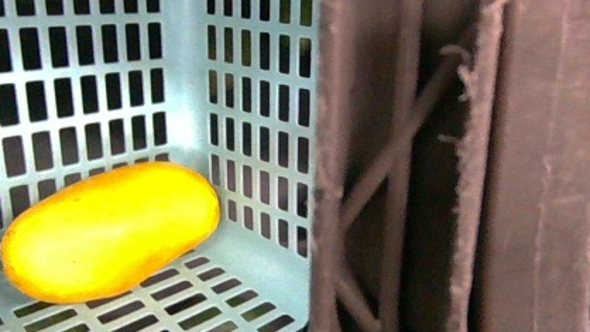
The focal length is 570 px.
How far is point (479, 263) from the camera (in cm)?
7.3
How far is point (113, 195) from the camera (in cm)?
28.7
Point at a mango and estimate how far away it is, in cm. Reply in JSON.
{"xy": [83, 246], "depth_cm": 27.2}
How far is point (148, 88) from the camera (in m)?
0.327
